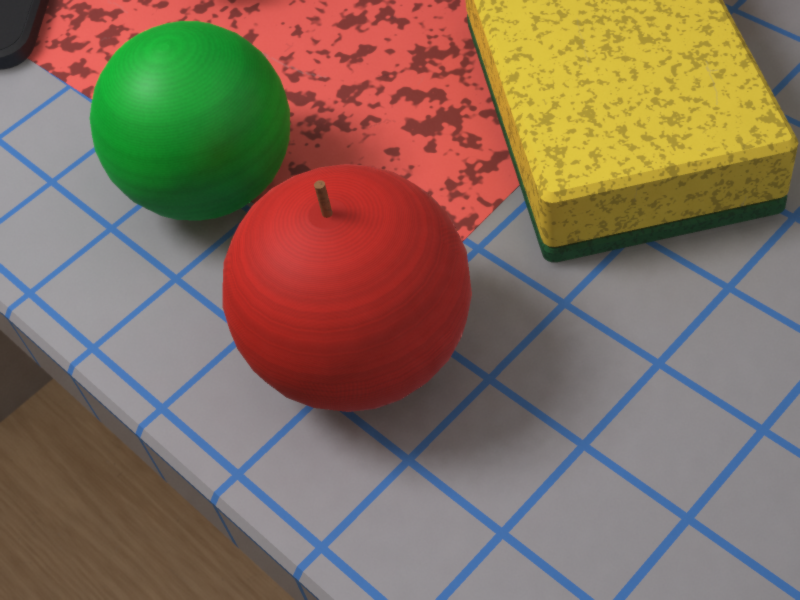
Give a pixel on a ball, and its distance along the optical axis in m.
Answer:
[190,120], 0.315 m

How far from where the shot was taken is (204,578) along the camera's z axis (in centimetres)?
128.1

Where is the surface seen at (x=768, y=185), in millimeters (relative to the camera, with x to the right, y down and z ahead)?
(99, -31, 321)

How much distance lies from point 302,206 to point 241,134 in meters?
0.05

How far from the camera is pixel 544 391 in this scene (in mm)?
309

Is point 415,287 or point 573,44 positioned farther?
point 573,44

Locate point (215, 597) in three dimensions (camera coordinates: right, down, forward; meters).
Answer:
(-0.196, 0.316, 1.266)

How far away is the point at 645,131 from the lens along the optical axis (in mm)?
319

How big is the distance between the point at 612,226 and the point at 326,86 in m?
0.12

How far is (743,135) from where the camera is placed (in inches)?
12.35

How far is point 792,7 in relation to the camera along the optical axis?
0.38m

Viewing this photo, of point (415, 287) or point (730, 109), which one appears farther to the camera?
point (730, 109)

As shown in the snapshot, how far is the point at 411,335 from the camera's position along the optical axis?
27.6 cm

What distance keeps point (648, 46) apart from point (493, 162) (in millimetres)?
56

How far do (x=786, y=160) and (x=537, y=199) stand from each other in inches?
2.60

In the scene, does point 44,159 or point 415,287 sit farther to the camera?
point 44,159

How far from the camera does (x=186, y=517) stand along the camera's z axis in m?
1.33

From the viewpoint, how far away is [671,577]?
0.902 feet
